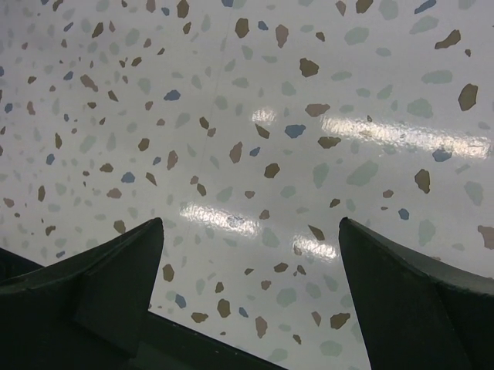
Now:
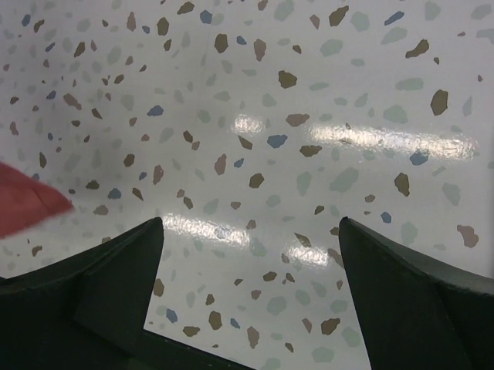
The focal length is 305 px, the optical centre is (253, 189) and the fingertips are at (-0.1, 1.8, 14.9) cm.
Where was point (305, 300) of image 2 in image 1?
[315, 293]
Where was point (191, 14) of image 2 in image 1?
out of view
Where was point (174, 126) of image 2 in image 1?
[190, 112]
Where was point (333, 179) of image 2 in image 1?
[350, 173]
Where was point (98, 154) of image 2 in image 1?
[113, 137]
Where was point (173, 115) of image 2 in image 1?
[190, 100]
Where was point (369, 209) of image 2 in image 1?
[386, 204]
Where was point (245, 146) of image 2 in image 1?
[261, 134]
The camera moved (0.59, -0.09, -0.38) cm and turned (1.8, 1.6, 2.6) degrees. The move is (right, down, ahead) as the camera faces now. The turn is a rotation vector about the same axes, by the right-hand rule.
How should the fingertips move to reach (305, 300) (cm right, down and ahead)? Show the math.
In image 1: (315, 293)
Lens distortion: small
Corrected for the turn = (315, 293) rotated by (-1.8, -1.6, -2.6) degrees = (312, 300)
Disparity in x = 312 - 305 = 7 px, too small to triangulate
Depth ≈ 27.5 cm
Right of the camera = (x - centre x) × depth / focal length = (305 - 253) × 27.5 / 305 = 4.7 cm
Down from the camera = (y - centre y) × depth / focal length = (300 - 189) × 27.5 / 305 = 10.0 cm
Offset = (right, down, depth) - fingertips = (4.7, 10.0, 27.5) - (-0.1, 1.8, 14.9) = (4.8, 8.2, 12.6) cm
If I closed now, would that point be between the fingertips? no
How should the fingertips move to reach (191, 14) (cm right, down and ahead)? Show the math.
In image 1: out of view, so can't triangulate
Depth ≈ 30.5 cm
Right of the camera ≈ -6.3 cm
Down from the camera ≈ -17.8 cm
Offset = (right, down, depth) - fingertips = (-6.3, -17.8, 30.5) - (-0.1, 1.8, 14.9) = (-6.2, -19.6, 15.6) cm
If I closed now, would that point be between the fingertips? no
